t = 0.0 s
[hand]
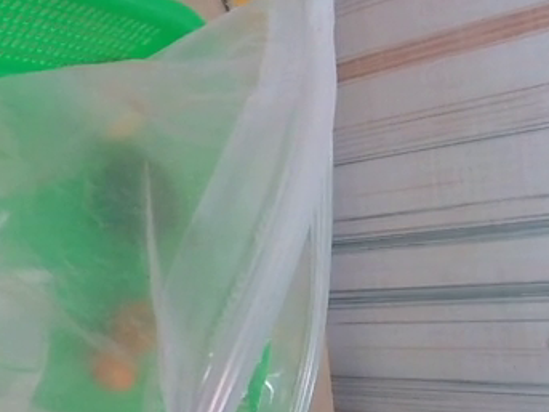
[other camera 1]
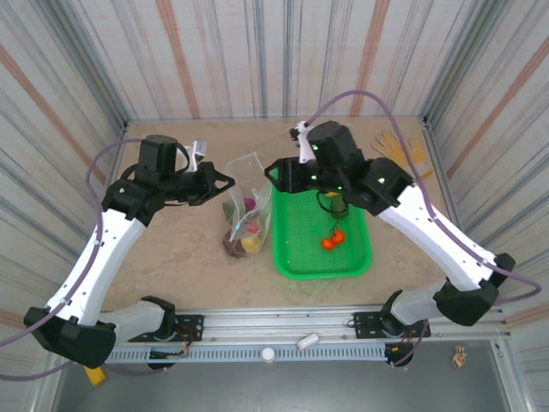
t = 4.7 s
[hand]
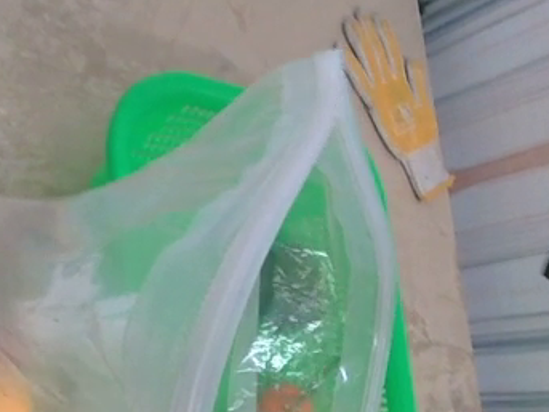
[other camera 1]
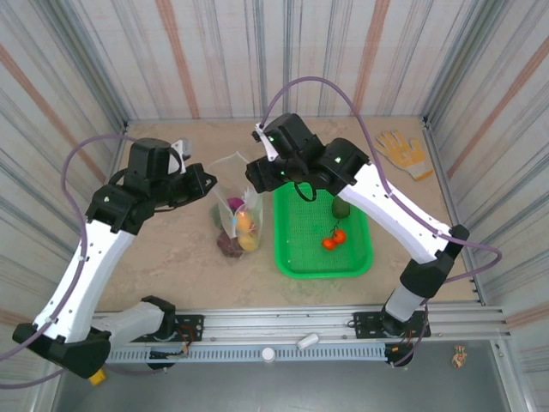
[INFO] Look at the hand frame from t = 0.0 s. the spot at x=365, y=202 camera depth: 0.841 m
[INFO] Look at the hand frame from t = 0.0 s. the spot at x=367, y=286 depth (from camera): 0.839 m
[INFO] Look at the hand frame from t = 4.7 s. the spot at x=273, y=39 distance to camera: 0.652 m
